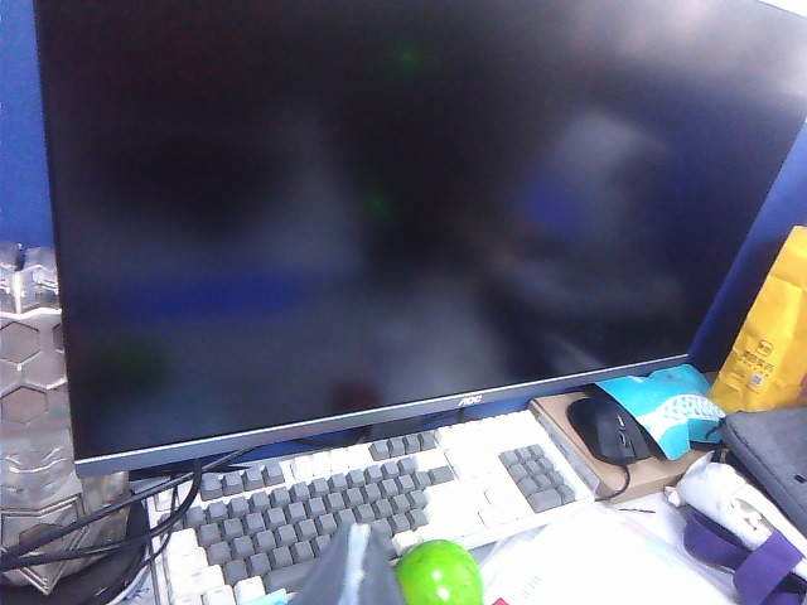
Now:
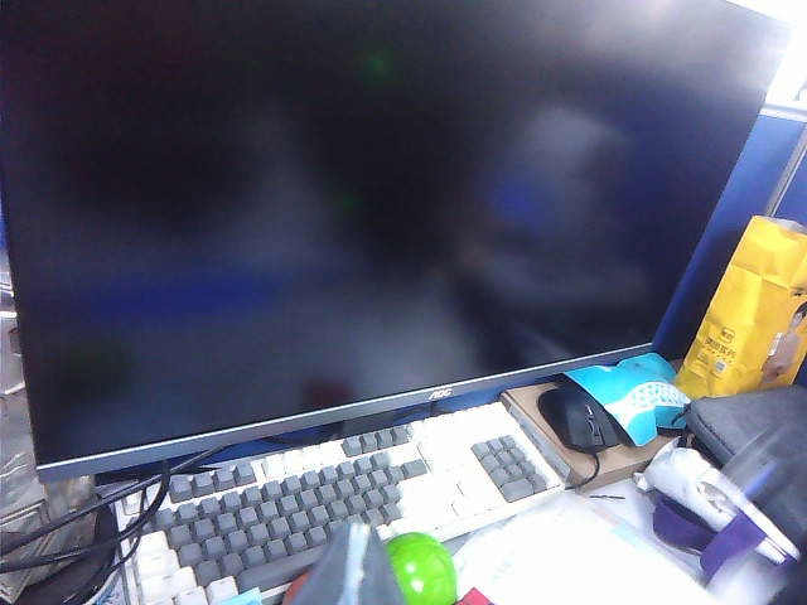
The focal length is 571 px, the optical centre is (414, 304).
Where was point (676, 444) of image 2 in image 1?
[709, 458]
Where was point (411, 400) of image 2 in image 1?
[440, 406]
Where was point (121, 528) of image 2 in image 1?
[153, 525]
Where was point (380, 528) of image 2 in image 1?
[405, 534]
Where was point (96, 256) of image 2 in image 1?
[136, 257]
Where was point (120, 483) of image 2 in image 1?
[153, 479]
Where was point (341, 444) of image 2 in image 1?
[368, 447]
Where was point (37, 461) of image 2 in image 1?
[75, 456]
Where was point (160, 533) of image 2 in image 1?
[190, 531]
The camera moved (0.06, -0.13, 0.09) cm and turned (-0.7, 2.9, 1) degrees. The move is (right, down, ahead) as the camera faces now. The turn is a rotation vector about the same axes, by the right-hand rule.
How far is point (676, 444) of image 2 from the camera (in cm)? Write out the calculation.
In image 1: (709, 458)
Lens distortion: small
Without the rotation = (709, 458) rotated by (0.7, -2.9, -1) degrees = (675, 442)
Disparity in y = 442 - 444 = -2 px, too small to triangulate
Estimated depth: about 73.5 cm
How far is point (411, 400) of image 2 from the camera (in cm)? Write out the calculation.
In image 1: (440, 406)
Lens distortion: small
Without the rotation = (440, 406) rotated by (0.7, -2.9, -1) degrees = (413, 398)
Disparity in x = 413 - 411 = 2 px, too small to triangulate
Estimated depth: about 49.9 cm
